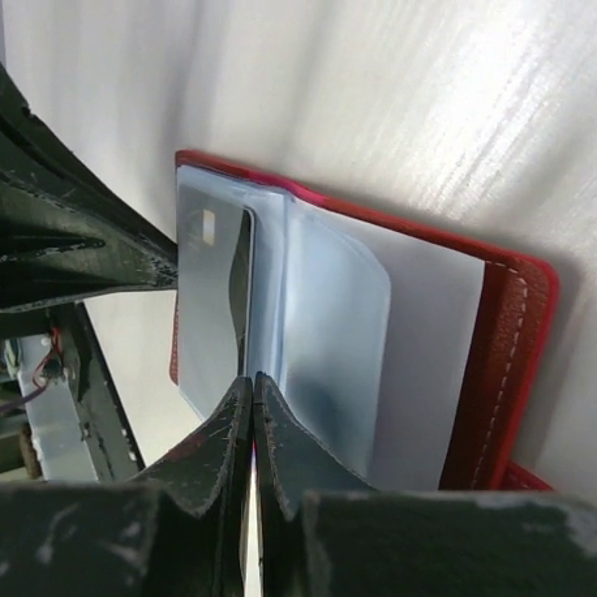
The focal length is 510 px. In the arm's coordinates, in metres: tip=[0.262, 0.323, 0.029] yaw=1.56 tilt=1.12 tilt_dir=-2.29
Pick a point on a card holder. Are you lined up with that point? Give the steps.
Card holder: at (520, 287)
Spot straight below the gripper: (302, 375)
Offset right in the image ≈ 0.069 m
Offset up in the image ≈ 0.040 m
Image right, in the arm's axes = (cos(yaw), sin(yaw)) = (cos(1.56), sin(1.56)) = (0.011, 1.000)
Image up, in the arm's axes = (-sin(yaw), cos(yaw)) = (-1.000, 0.011)
Move = offset right × image right + offset up × image up = 0.069 × (0.011, 1.000) + 0.040 × (-1.000, 0.011) = (-0.039, 0.069) m
New position = tip + move = (0.262, 0.323) + (-0.039, 0.069) = (0.223, 0.392) m
Length of the move = √((-0.039)² + 0.069²) = 0.079 m
Lined up (within 0.02 m)? 0.079 ≥ 0.02, so no
